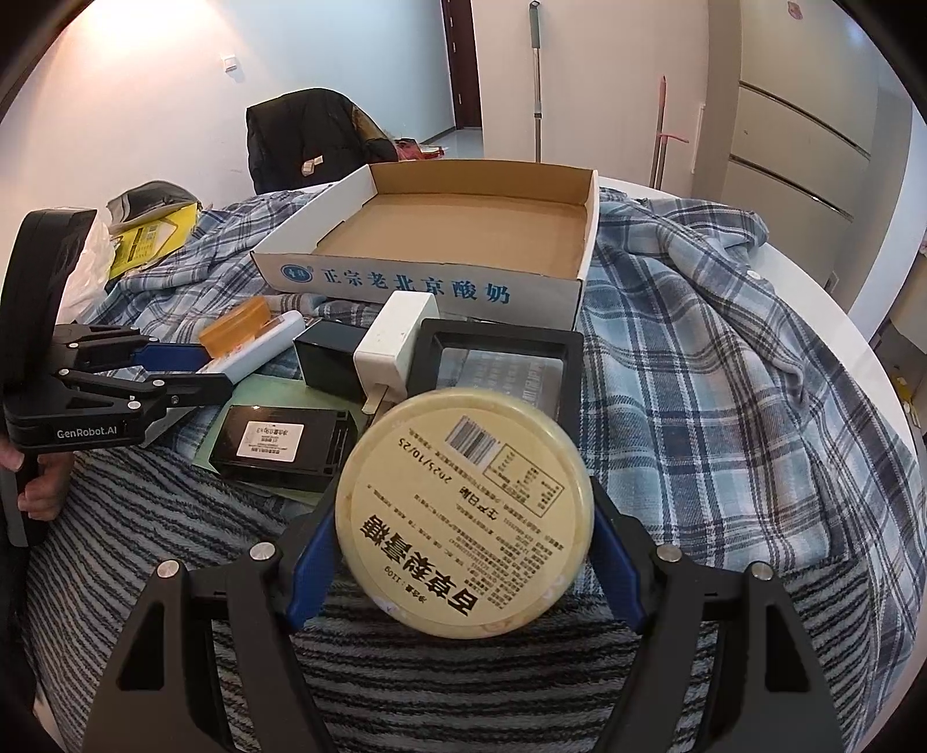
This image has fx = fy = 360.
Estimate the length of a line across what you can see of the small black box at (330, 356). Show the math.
Real size ≈ 3.8 cm
Edge pixels: (329, 393), (331, 321)
Size in the image = √((331 − 329)² + (393 − 321)²) = 72 px
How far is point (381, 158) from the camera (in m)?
1.191
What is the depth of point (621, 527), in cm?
8.0
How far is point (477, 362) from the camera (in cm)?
15.6
